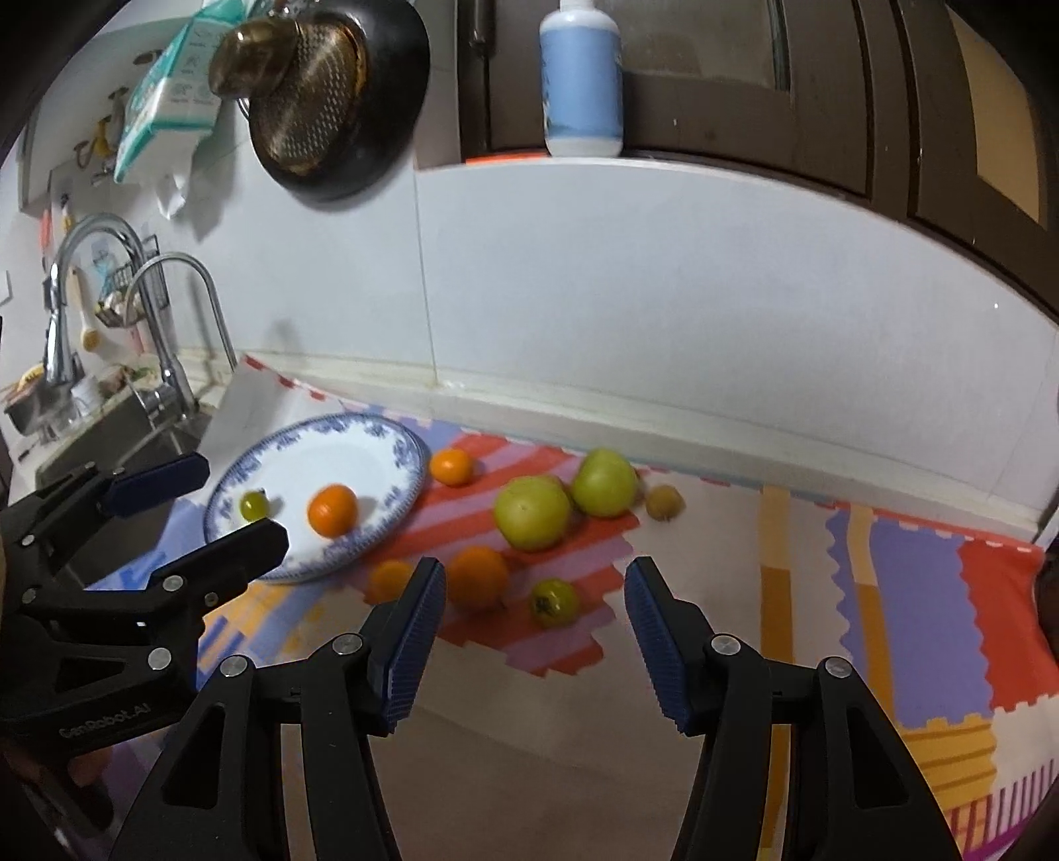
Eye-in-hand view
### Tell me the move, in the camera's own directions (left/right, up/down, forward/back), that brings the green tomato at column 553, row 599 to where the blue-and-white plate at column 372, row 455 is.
Left by 16.2cm / up by 8.0cm / forward by 14.3cm.

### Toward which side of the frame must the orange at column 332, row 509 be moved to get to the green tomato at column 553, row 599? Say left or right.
Right.

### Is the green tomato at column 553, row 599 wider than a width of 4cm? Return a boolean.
False

